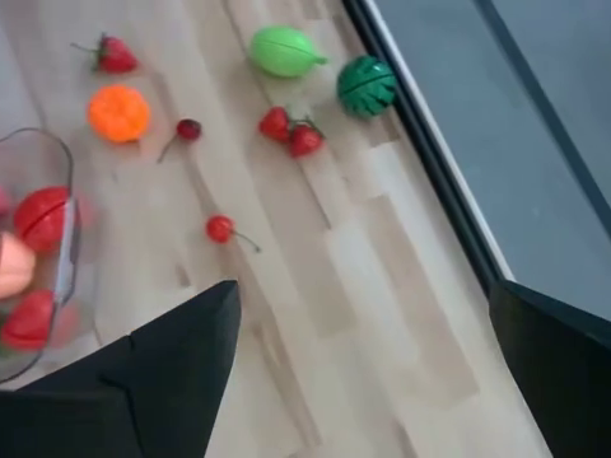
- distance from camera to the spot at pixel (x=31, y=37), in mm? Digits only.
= 433
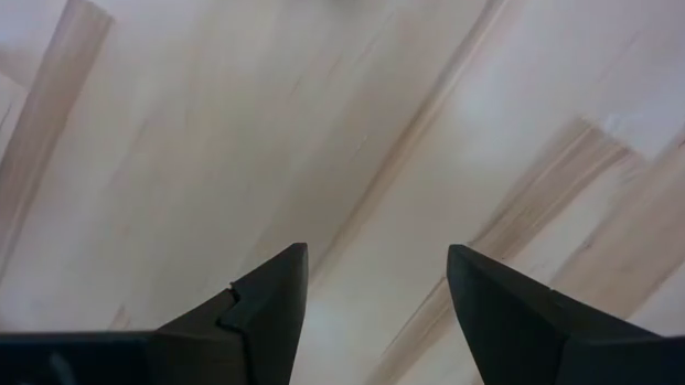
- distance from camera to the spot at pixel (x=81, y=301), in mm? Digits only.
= 194
